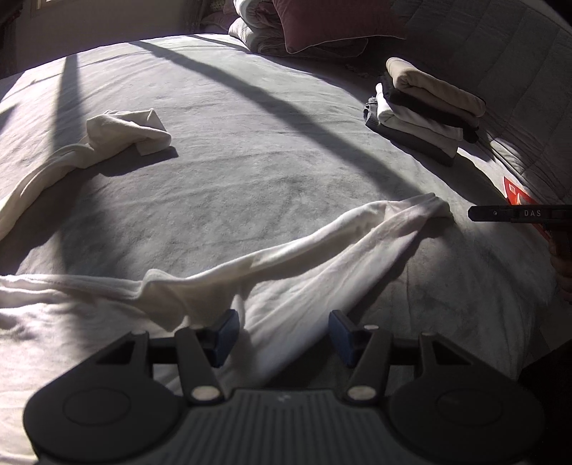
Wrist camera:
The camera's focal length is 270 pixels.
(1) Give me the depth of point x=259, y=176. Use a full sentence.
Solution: From the viewpoint of this photo, point x=259, y=176 is 27.2 cm away.
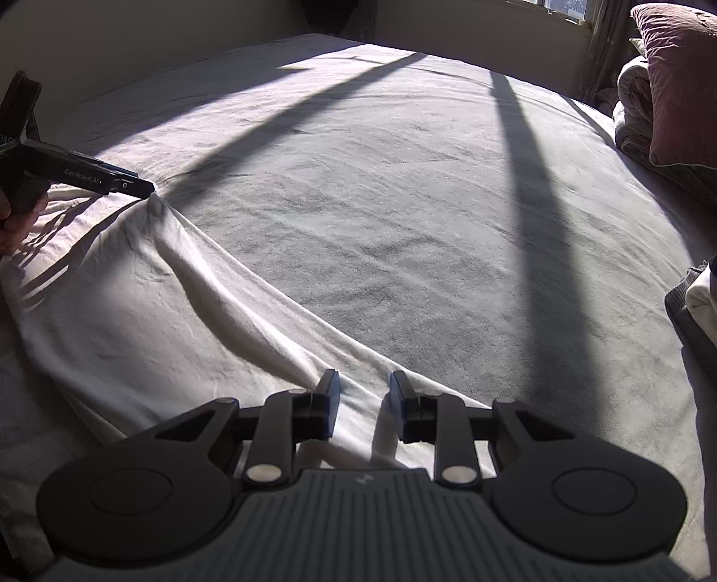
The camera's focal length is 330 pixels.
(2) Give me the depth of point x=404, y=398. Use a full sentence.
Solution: From the viewpoint of this photo, point x=404, y=398 is 10.2 cm away.
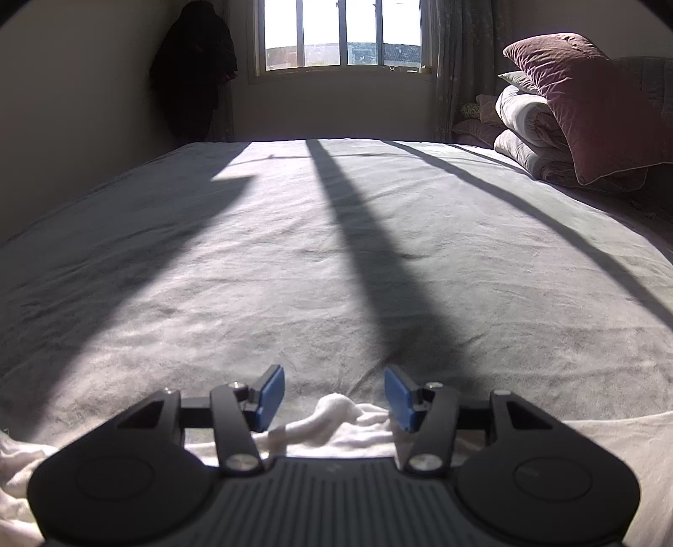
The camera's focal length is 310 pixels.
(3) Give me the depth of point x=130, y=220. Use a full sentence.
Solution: From the viewpoint of this photo, point x=130, y=220 is 46.3 cm away.
